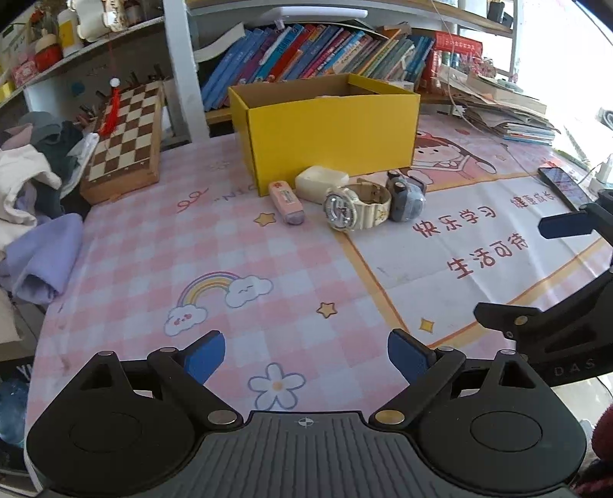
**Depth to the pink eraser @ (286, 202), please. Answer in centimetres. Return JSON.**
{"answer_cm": 31.3}

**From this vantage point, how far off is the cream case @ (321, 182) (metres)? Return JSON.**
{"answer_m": 0.319}

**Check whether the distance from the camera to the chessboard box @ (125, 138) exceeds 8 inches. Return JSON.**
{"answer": true}

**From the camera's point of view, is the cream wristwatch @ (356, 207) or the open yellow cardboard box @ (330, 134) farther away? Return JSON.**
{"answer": "open yellow cardboard box"}

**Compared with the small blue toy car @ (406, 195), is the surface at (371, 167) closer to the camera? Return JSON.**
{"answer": false}

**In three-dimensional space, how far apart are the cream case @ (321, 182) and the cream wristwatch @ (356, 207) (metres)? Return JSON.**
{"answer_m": 0.072}

